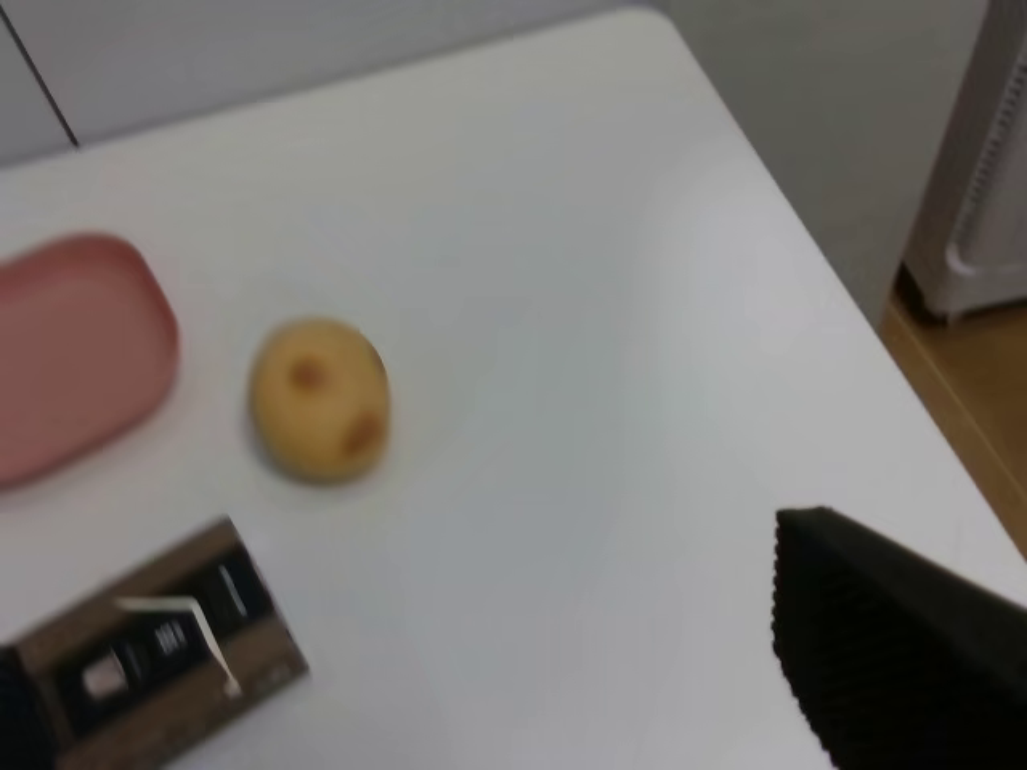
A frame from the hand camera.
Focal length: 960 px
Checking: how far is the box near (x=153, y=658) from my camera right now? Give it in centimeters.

34.2 centimeters, roughly.

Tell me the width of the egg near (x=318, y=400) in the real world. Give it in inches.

I'd estimate 2.3 inches.

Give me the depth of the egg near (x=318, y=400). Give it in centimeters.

It's 38.9 centimeters away.

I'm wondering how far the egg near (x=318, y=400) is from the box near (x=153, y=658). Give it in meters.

0.112 meters or so.

